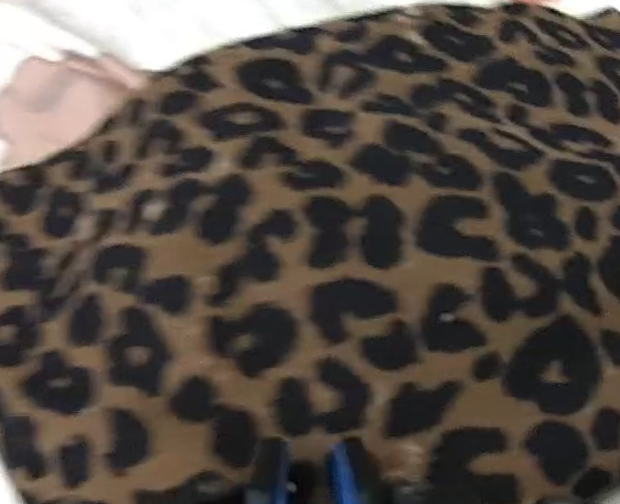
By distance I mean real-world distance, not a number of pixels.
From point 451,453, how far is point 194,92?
156mm

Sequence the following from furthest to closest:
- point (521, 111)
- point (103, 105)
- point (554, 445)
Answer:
point (103, 105)
point (521, 111)
point (554, 445)

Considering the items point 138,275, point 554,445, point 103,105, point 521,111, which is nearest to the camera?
point 554,445

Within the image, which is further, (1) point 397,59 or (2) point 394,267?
(1) point 397,59

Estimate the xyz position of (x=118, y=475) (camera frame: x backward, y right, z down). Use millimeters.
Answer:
(-167, -51, 58)

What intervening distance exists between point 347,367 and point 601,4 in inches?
10.97

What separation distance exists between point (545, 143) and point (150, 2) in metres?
0.245

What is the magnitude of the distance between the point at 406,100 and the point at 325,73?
34 mm

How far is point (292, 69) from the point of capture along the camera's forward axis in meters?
0.251

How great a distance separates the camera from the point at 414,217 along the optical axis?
0.678 feet

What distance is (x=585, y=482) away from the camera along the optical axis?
169 millimetres

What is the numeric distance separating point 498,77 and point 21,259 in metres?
0.192

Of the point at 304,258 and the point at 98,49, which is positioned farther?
the point at 98,49

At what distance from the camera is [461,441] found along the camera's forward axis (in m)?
0.174

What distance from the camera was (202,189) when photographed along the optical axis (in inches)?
8.43

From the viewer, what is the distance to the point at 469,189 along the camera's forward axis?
21.4cm

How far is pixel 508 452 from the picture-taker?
0.565 feet

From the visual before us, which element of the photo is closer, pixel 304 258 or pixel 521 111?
pixel 304 258

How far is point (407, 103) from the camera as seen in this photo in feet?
0.774

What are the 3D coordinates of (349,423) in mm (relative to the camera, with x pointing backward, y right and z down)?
(-177, 10, 46)

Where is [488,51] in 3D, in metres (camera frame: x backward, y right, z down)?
(-0.260, 0.072, -0.081)

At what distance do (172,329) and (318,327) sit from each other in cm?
4.2

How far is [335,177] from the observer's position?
214mm
